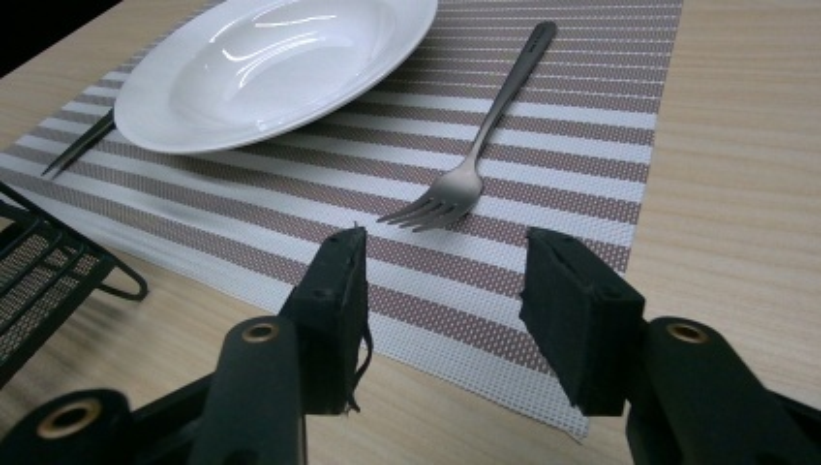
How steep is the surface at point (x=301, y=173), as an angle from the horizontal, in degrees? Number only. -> 0
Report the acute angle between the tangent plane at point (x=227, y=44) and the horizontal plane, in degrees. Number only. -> 42
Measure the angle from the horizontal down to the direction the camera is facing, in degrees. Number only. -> 49
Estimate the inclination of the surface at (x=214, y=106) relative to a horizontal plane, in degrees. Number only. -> 26
